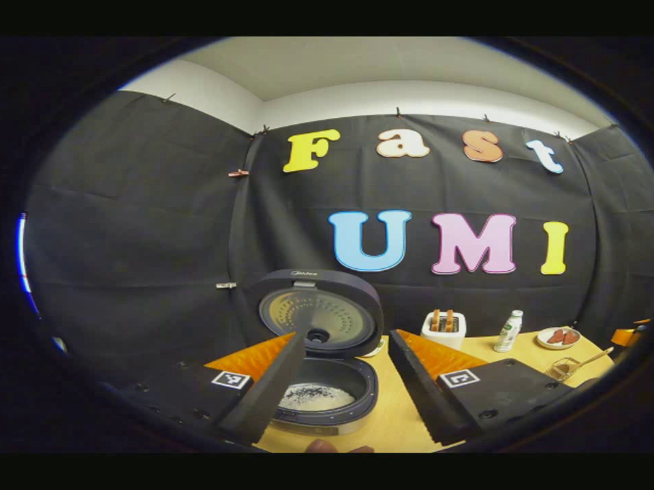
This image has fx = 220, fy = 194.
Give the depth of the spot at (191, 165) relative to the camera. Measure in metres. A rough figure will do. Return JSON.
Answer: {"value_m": 0.82}
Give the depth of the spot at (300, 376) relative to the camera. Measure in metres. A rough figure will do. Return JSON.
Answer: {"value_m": 0.40}
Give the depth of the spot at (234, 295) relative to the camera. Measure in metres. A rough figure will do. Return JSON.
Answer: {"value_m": 1.09}
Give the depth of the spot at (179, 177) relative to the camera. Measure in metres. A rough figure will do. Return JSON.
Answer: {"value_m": 0.78}
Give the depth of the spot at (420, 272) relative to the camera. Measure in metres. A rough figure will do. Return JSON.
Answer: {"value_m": 0.82}
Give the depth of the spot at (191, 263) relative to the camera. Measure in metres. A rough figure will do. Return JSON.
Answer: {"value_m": 0.89}
